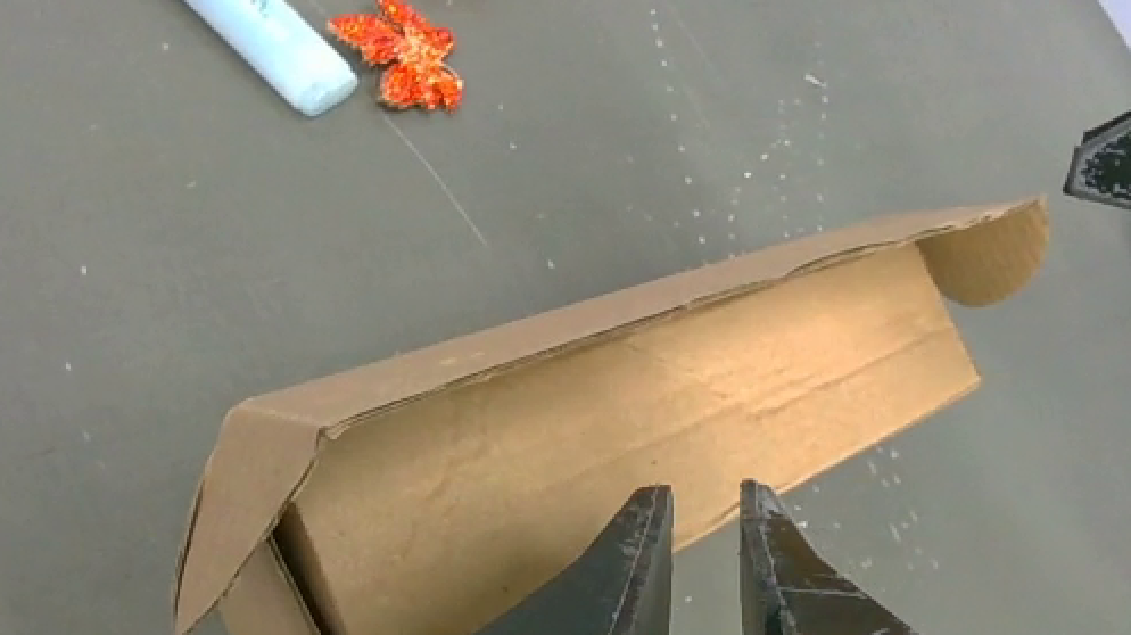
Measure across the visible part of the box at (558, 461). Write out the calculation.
Real span: about 18.5 cm
Edge pixels: (179, 572), (961, 344)
Apparent span = sqrt((961 - 179)^2 + (572 - 344)^2) = 815 px
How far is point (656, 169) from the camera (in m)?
0.343
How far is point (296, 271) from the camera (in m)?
0.257
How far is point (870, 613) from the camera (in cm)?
9.2
